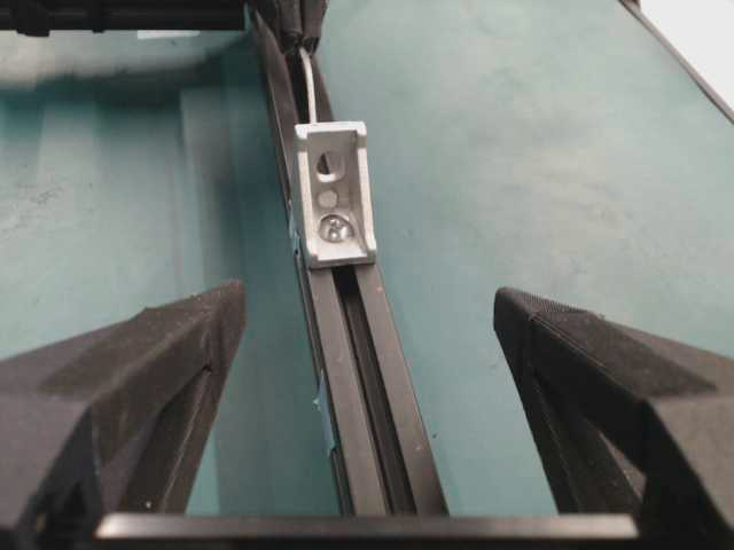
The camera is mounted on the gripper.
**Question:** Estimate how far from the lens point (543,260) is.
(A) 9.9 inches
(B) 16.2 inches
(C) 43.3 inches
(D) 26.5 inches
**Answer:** (A)

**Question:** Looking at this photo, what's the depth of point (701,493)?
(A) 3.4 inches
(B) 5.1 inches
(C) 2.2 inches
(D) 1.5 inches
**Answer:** (A)

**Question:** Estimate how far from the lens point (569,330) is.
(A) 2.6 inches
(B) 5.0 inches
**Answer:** (B)

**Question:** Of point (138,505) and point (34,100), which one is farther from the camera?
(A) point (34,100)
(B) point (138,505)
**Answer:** (A)

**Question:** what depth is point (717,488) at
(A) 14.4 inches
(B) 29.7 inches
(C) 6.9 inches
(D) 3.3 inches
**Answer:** (D)

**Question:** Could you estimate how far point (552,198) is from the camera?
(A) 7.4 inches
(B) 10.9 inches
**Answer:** (B)

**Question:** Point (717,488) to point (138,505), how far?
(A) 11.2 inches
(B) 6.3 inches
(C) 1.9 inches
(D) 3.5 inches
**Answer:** (D)

